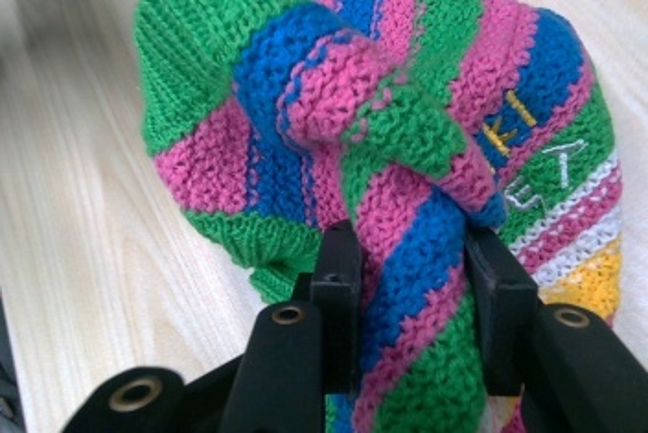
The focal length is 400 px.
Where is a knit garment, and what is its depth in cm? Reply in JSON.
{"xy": [402, 115], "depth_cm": 7.0}
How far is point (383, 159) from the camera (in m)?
0.080
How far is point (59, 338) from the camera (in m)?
0.170
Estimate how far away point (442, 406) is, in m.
0.071
